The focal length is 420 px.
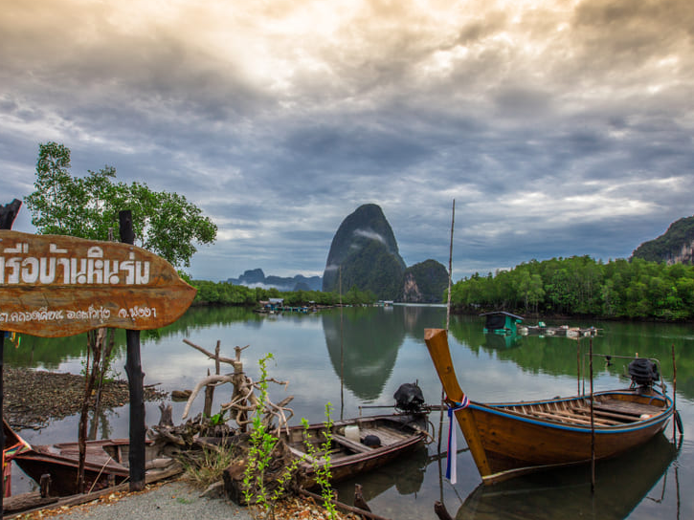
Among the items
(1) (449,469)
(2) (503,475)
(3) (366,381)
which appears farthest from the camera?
(3) (366,381)

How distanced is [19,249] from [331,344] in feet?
108

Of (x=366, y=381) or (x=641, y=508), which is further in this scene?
(x=366, y=381)

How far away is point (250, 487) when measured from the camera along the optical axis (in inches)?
197

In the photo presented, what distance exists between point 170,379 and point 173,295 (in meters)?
15.9

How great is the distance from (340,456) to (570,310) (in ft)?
258

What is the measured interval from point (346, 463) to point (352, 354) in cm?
2251

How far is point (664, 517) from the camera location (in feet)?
29.6

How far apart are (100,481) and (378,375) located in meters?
18.5

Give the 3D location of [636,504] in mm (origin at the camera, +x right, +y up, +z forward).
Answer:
(6068, -5220, 9592)

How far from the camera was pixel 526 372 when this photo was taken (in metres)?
25.7

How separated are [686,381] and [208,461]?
25.8 m

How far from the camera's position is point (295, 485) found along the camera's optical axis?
5.26m

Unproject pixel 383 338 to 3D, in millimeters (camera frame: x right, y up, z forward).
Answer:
(3302, -7756, 41596)

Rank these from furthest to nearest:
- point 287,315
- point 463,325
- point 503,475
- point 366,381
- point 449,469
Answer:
point 287,315 → point 463,325 → point 366,381 → point 503,475 → point 449,469

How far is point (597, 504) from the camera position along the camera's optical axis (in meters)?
9.34

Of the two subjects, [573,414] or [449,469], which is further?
[573,414]

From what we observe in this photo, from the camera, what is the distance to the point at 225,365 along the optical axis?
3021 centimetres

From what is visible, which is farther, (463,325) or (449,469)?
(463,325)

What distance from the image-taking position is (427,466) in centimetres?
1093

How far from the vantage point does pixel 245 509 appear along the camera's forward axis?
494 cm

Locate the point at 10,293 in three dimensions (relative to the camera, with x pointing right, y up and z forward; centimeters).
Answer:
(-368, -38, 426)

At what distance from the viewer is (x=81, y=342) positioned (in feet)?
96.3
